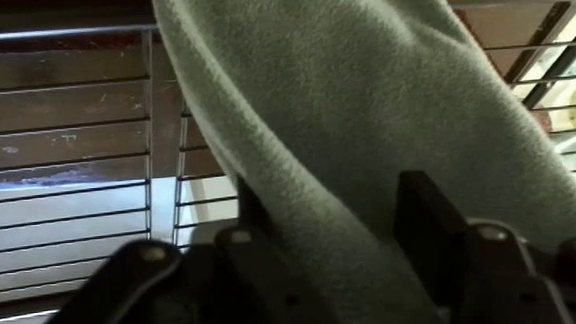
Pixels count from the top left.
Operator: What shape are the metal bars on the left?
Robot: Thin, straight rods
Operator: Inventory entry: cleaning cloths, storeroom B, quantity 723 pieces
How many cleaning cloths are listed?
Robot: The entry lists 723 pieces.
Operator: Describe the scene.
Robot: A soft, greyish-green cloth fills much of the view, with thin metal bars on both sides of it. Dark brown surfaces and paler areas show behind the bars. Blurry black gripper parts are at the bottom.
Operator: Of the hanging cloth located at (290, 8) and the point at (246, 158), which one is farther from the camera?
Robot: hanging cloth located at (290, 8)
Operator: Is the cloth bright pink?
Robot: No, it's greyish green.
